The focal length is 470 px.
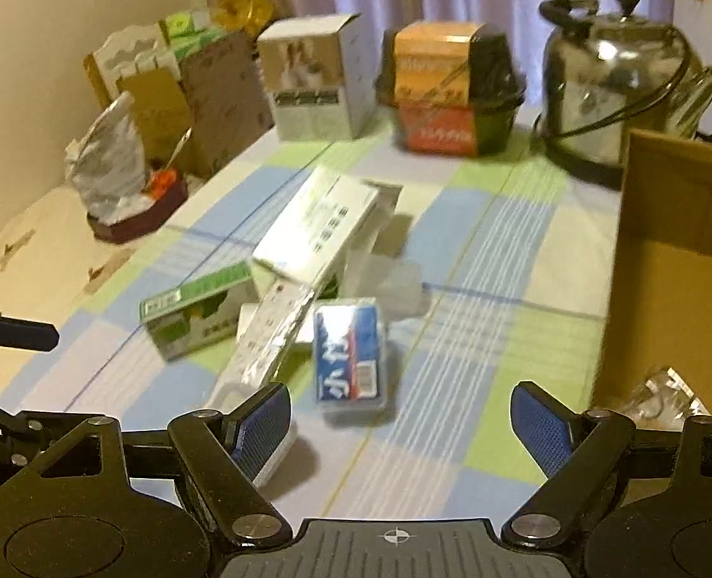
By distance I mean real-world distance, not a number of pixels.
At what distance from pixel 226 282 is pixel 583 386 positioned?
323 millimetres

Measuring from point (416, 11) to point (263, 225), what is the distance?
1225 mm

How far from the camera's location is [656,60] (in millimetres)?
412

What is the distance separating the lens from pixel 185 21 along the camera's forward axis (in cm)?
133.4

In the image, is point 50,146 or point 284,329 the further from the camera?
point 50,146

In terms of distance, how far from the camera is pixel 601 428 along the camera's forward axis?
85 mm

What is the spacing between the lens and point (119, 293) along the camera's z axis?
53.9 centimetres

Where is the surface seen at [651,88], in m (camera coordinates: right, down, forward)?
(0.332, -0.229, 0.430)

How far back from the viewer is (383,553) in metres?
0.051

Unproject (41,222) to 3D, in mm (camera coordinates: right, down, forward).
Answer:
(-1085, -217, 1366)

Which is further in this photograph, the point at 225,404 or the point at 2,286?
the point at 2,286

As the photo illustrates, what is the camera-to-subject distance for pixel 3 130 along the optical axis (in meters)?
1.291

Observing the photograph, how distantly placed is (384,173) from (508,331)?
1.035 feet

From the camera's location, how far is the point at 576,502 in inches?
2.35

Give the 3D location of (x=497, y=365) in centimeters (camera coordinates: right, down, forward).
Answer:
(11.6, 6.4, 38.1)

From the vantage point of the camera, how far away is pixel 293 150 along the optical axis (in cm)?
72.9

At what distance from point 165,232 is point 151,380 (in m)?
0.262

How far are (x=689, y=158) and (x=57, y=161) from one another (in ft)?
6.321

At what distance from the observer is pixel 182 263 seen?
564 millimetres

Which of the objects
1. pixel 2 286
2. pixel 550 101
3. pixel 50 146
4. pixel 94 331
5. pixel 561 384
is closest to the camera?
pixel 561 384

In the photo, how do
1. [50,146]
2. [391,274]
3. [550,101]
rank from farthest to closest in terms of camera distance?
1. [50,146]
2. [550,101]
3. [391,274]

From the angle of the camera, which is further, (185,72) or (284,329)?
(185,72)

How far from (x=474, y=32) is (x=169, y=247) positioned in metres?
0.478
